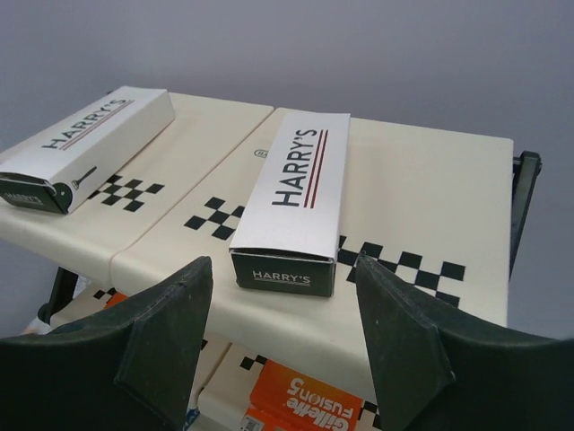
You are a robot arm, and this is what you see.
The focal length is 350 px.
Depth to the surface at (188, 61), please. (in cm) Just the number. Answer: 43.3
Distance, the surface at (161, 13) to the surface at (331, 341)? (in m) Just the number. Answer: 0.415
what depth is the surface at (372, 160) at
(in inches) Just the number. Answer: 11.6
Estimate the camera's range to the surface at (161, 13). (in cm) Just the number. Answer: 40.6
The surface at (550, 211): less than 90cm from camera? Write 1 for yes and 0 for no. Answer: 1
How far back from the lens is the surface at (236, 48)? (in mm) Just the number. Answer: 402
